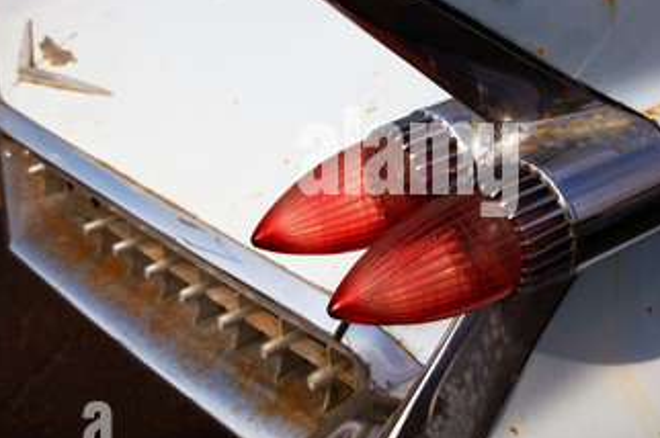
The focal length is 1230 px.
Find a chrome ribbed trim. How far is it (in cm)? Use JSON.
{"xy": [201, 287], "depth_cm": 128.7}
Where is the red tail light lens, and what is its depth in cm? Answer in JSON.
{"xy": [433, 267], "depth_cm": 84.1}
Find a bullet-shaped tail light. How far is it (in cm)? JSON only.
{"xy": [525, 230], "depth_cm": 81.5}
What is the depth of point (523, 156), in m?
0.833
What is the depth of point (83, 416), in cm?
165.1
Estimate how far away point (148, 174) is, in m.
1.224
